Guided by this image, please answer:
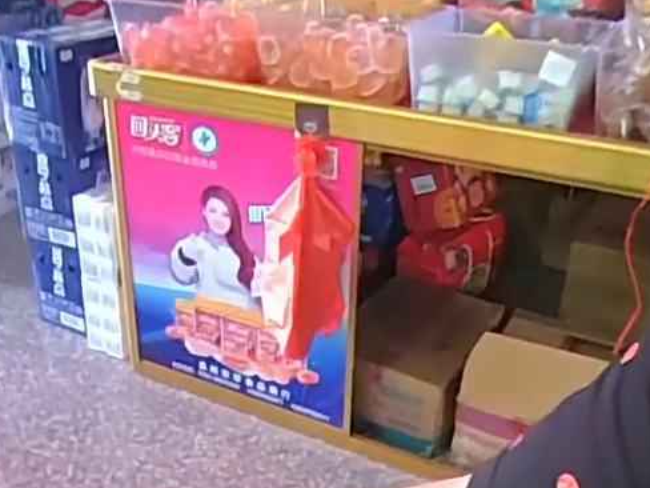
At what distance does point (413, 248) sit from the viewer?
2043 millimetres

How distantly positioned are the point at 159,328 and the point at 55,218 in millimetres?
438

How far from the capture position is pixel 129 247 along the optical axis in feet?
5.935

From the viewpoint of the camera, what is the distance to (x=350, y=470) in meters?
1.613

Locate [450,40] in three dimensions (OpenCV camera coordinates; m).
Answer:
(0.220, -0.356, 1.387)

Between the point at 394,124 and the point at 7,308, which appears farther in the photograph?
the point at 7,308

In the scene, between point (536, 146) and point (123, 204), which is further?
point (123, 204)

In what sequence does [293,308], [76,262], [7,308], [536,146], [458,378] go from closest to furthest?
1. [536,146]
2. [293,308]
3. [458,378]
4. [76,262]
5. [7,308]

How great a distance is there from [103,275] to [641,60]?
1.285m

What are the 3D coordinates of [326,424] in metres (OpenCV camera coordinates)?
(0.004, 0.383, 1.667)

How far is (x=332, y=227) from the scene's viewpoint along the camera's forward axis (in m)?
1.430

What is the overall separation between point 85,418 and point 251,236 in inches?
24.06

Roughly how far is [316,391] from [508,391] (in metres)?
0.392

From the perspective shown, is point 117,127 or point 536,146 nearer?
point 536,146

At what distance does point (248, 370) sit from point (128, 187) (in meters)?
0.493

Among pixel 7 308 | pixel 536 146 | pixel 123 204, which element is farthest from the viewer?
pixel 7 308

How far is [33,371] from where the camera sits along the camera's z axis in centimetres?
195.5

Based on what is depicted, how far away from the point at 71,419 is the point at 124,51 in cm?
84.6

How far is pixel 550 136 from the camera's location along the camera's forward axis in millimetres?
1246

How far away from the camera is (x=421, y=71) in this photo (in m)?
1.411

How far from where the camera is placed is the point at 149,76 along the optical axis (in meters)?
1.552

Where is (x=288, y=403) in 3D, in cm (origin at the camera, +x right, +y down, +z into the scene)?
(-8.0, 34.9, 172.0)

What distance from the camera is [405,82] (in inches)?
57.26
